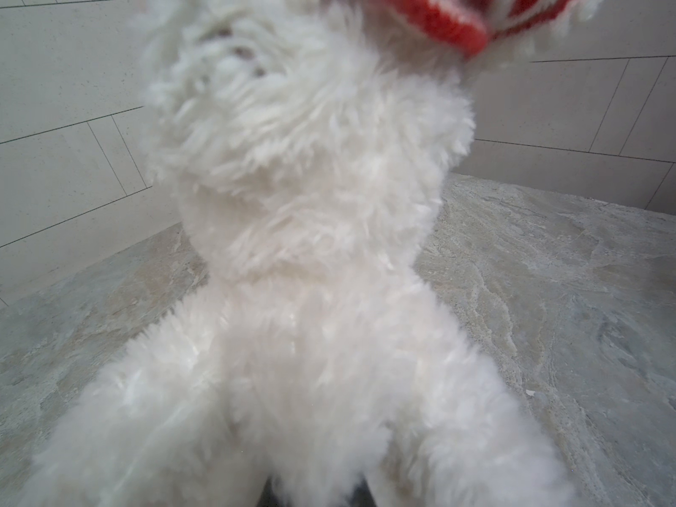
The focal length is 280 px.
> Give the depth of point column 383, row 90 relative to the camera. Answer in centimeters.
Roughly 7.0 centimeters.
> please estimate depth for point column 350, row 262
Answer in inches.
Maybe 3.0 inches.
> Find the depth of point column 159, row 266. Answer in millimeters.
Close to 447 millimeters.
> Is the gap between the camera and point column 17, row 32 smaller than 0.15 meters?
No
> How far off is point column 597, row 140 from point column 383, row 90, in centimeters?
Looks like 61.8 centimeters.
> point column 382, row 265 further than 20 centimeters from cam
No
